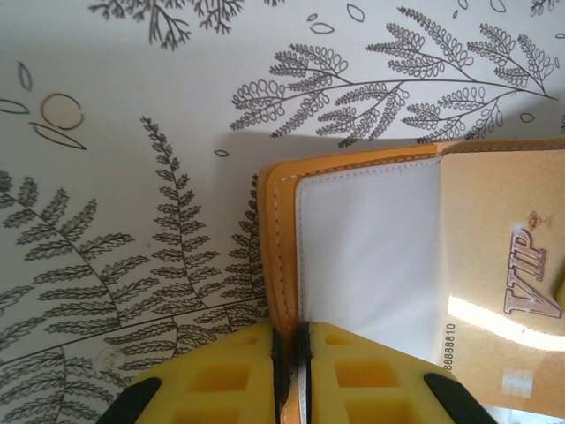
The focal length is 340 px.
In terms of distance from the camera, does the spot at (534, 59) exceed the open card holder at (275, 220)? yes
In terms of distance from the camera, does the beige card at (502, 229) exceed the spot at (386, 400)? yes
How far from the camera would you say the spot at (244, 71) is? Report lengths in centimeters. 8.0cm
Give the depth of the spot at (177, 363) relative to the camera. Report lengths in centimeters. 6.9cm
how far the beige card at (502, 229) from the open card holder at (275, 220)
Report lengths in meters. 0.070m
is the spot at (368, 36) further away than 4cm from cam yes
